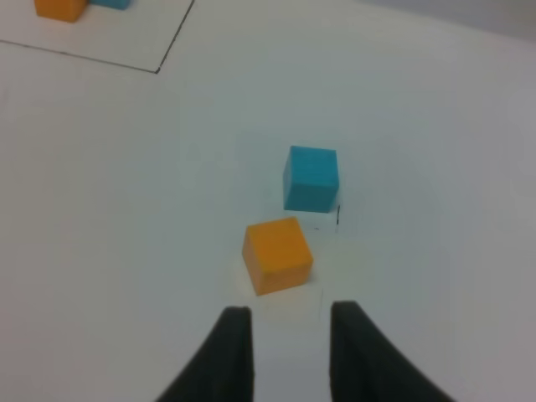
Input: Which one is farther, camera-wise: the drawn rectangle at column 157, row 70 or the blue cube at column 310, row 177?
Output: Seen from the camera, of the drawn rectangle at column 157, row 70 and the blue cube at column 310, row 177 the further one is the drawn rectangle.
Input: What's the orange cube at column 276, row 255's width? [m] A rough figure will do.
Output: Measured across, the orange cube at column 276, row 255 comes to 0.05 m.
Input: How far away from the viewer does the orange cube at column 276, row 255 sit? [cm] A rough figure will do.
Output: The camera is separated from the orange cube at column 276, row 255 by 37 cm.
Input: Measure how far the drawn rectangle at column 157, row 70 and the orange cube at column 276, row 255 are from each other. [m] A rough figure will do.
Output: From the drawn rectangle at column 157, row 70 to the orange cube at column 276, row 255 it is 0.28 m.
